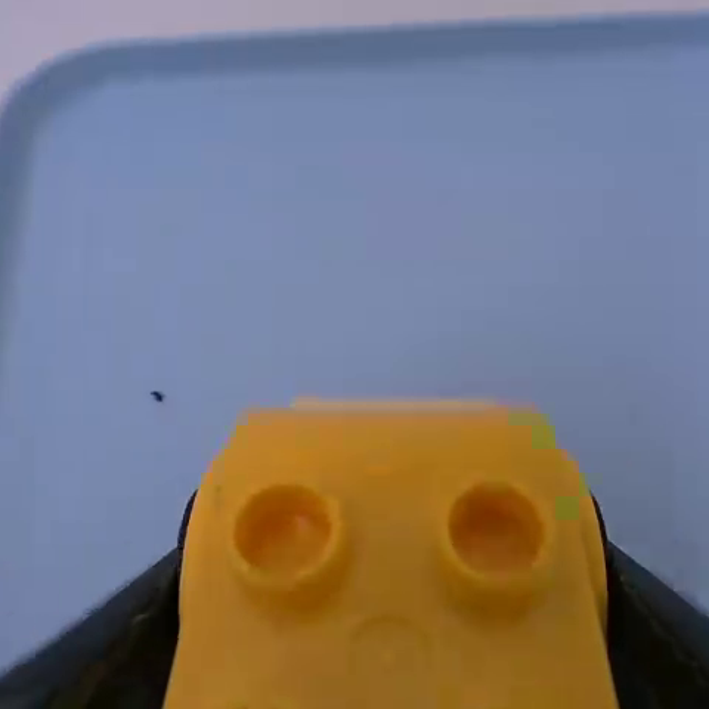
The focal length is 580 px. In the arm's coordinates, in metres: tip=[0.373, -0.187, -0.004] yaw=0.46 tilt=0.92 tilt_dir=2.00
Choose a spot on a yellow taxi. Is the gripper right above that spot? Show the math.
Yellow taxi: at (392, 643)
Spot straight below the gripper: (395, 573)
Gap right in the image ≈ -0.001 m
Gap up in the image ≈ -0.011 m
Image right, in the arm's axes = (cos(yaw), sin(yaw)) = (cos(0.46), sin(0.46)) = (0.896, 0.444)
Image up, in the arm's axes = (-sin(yaw), cos(yaw)) = (-0.444, 0.896)
Move = gap right × image right + gap up × image up = -0.001 × (0.896, 0.444) + (-0.011) × (-0.444, 0.896) = (0.004, -0.010) m
New position = tip + move = (0.373, -0.187) + (0.004, -0.010) = (0.377, -0.197) m
Length of the move = √(0.004² + (-0.010)²) = 0.011 m
Lined up (within 0.02 m)? 0.011 < 0.02, so yes
